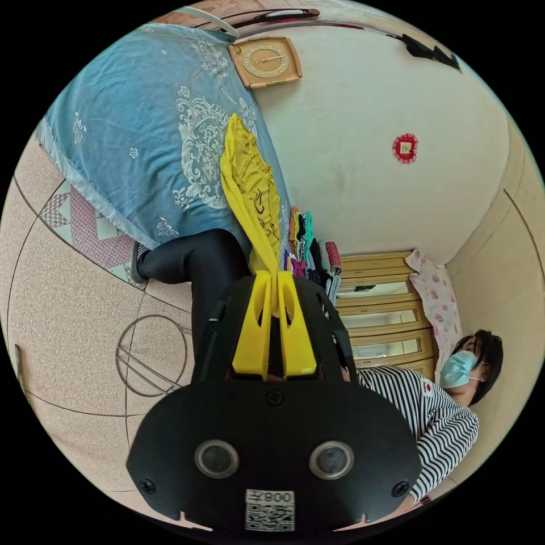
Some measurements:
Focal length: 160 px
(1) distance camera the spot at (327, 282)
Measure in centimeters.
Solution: 162.6 centimeters
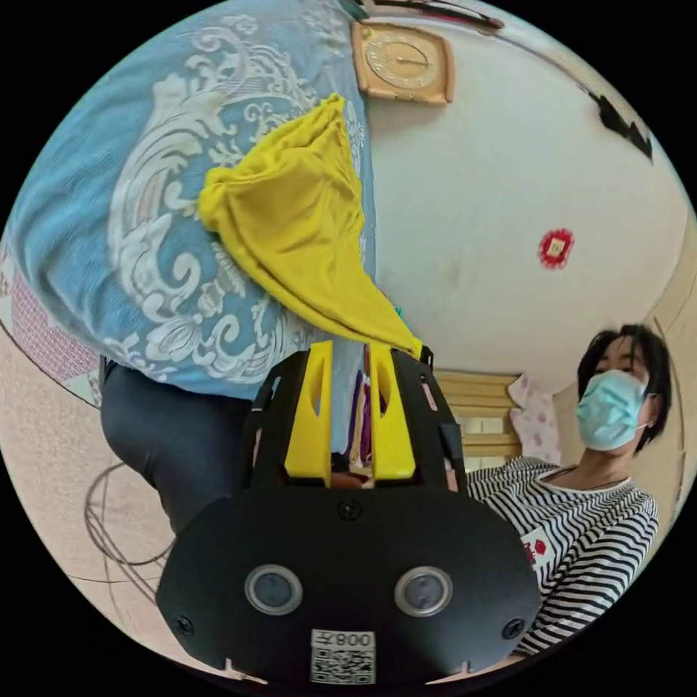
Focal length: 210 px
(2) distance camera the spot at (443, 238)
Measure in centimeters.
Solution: 110.5 centimeters
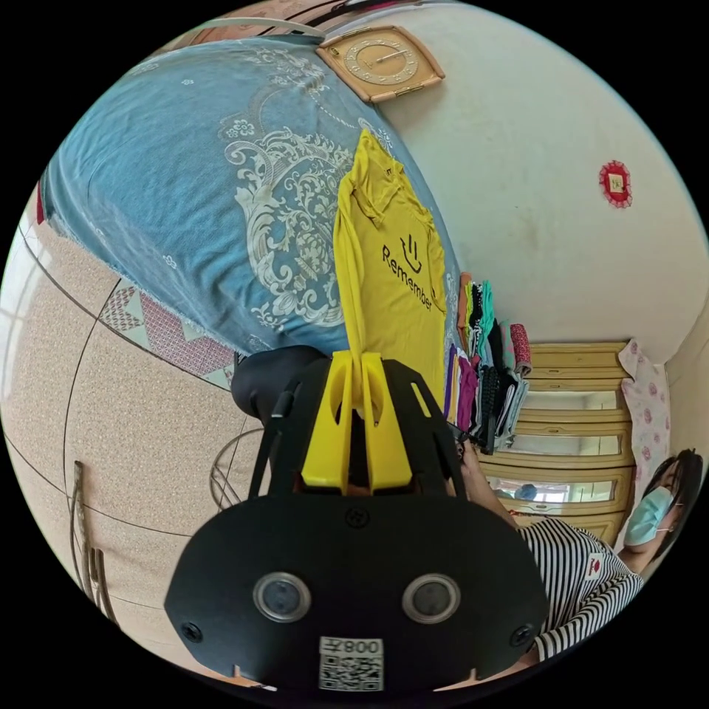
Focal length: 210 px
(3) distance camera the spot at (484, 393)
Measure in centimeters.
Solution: 131.4 centimeters
